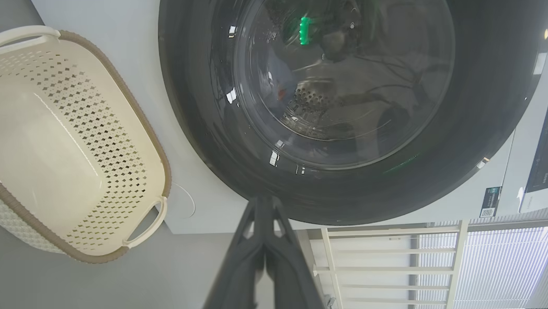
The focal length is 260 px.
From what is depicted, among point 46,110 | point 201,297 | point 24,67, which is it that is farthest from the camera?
point 201,297

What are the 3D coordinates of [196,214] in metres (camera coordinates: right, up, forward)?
(-0.164, -0.130, 0.541)

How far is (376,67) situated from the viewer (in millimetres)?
348

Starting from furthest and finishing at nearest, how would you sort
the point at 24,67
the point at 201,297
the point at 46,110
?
the point at 201,297 → the point at 46,110 → the point at 24,67

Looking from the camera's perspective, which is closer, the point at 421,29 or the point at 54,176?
the point at 421,29

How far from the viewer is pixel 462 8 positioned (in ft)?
0.885

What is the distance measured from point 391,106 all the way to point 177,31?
0.309 metres

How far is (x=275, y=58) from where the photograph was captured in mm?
379

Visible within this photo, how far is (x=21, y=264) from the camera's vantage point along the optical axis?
335mm

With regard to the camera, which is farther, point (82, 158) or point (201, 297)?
point (201, 297)

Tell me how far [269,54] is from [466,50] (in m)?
0.248

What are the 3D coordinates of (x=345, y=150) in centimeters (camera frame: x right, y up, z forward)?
(11.6, 0.5, 40.8)

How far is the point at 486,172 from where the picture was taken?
37.9cm

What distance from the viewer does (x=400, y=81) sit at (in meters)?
0.343

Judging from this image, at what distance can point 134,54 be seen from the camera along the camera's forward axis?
1.273 feet

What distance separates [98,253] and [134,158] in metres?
0.172

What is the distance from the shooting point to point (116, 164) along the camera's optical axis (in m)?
0.466

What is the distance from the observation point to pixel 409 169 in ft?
1.210

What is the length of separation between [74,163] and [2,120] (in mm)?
121

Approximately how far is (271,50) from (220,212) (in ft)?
1.082

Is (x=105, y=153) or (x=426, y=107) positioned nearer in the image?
(x=426, y=107)

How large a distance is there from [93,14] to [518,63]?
55.8 centimetres

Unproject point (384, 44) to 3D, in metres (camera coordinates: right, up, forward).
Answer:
(0.146, 0.145, 0.334)
